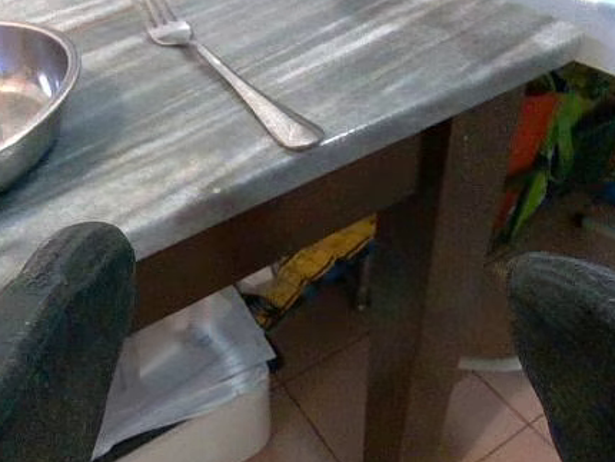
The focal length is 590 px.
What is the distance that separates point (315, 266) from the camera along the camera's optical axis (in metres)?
0.846

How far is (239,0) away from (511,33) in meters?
0.167

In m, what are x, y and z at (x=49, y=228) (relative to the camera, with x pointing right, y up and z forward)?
(-0.096, 0.001, 0.212)

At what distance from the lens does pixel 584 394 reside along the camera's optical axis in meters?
0.080

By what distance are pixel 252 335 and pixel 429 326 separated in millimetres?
310

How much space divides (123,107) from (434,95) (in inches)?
5.76

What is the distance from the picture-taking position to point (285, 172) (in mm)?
238

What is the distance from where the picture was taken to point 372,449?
2.277ft

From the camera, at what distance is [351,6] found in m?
0.350

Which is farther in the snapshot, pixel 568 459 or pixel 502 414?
pixel 502 414

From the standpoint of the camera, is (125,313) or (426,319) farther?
(426,319)

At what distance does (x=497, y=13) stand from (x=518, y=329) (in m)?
0.279

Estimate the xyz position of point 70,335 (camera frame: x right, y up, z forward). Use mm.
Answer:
(-30, -13, 72)

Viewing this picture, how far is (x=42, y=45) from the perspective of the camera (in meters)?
0.272

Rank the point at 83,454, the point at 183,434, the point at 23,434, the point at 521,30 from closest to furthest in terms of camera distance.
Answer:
1. the point at 23,434
2. the point at 83,454
3. the point at 521,30
4. the point at 183,434

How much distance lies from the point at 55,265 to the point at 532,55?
0.916 ft

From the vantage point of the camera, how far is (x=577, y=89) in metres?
0.935

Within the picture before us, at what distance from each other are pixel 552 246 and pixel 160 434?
2.861 ft

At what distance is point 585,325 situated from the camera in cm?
8.0

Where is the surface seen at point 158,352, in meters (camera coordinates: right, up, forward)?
(-0.186, -0.151, 0.714)

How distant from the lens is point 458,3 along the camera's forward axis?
343mm

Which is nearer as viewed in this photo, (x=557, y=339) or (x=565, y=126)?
(x=557, y=339)

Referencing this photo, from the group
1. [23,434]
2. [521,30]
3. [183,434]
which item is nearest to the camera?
[23,434]
